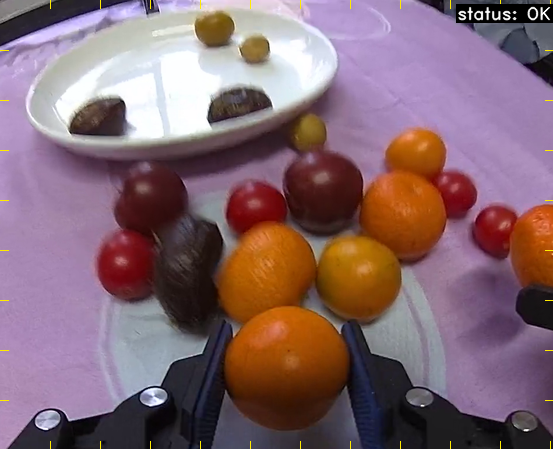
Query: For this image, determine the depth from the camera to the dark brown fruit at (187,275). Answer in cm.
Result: 13.2 centimeters
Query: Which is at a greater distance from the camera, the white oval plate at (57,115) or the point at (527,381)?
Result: the white oval plate at (57,115)
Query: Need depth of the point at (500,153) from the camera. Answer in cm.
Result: 24.2 centimeters
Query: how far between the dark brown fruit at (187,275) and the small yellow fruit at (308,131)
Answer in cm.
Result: 12.9 centimeters
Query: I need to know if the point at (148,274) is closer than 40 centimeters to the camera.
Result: yes
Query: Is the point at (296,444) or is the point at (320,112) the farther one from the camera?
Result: the point at (320,112)
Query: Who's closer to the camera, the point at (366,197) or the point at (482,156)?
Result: the point at (366,197)
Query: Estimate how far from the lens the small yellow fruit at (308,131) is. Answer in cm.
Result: 22.0 centimeters
